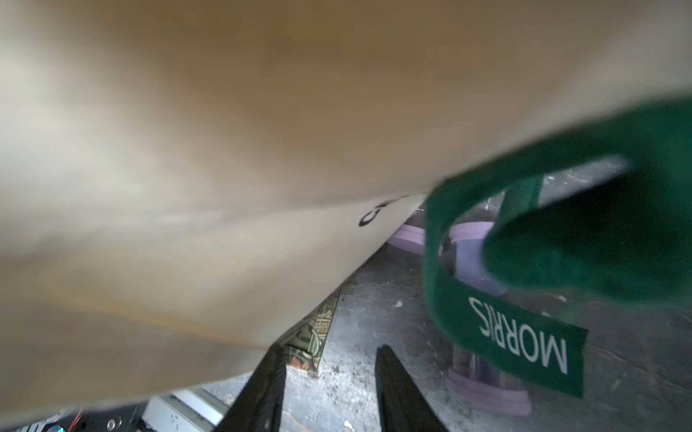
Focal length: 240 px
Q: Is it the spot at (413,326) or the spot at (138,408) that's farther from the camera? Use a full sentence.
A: Of the spot at (413,326) and the spot at (138,408), the one with the larger depth is the spot at (138,408).
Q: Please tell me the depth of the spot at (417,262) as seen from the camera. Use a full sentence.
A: Looking through the camera, the spot at (417,262) is about 20.0 cm away.
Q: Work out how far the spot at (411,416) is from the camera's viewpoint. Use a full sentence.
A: The depth of the spot at (411,416) is 6.0 cm.
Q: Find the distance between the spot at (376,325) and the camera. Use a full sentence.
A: In camera coordinates, the spot at (376,325) has a depth of 19.5 cm.
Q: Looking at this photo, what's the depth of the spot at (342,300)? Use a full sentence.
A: The range from the camera to the spot at (342,300) is 20.6 cm.
